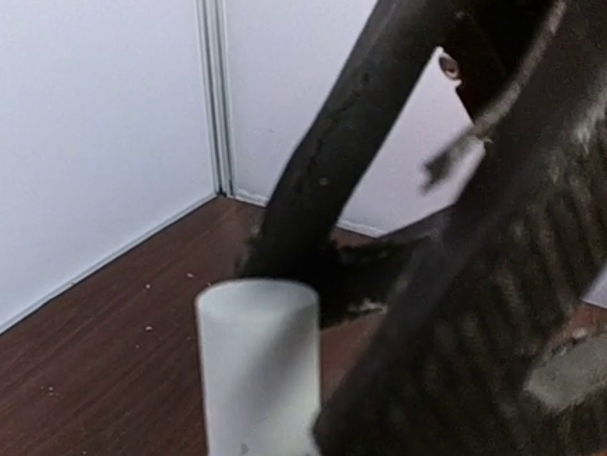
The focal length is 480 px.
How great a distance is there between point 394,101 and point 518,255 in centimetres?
5.0

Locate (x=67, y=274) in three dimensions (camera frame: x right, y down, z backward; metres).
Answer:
(-0.340, 0.063, -0.626)

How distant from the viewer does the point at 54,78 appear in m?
0.541

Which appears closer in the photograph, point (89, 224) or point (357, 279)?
point (357, 279)

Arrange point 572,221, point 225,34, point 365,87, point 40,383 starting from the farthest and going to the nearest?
point 225,34
point 40,383
point 365,87
point 572,221

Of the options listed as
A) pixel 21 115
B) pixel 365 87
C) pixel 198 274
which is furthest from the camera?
pixel 198 274

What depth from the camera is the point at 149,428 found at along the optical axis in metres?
0.401

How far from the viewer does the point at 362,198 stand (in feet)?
2.452

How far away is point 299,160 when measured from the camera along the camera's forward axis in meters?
0.072

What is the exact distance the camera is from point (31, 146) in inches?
21.10

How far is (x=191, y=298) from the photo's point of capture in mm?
580

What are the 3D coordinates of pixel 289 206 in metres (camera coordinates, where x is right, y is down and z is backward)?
(-0.002, -0.003, -0.071)

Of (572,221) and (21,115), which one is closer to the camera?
(572,221)

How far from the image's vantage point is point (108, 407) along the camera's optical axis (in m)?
0.420

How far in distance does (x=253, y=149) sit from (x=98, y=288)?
0.371m

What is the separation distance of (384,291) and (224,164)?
2.666 feet

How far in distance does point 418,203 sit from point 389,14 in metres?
0.646

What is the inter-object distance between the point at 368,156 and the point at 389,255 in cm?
1.7

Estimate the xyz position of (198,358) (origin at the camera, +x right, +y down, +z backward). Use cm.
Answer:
(-11.1, 14.0, -48.7)

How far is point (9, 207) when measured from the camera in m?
0.524

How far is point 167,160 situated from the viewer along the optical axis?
76.5 centimetres

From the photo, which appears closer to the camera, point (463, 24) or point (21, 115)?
point (463, 24)

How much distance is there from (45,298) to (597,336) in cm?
66.1
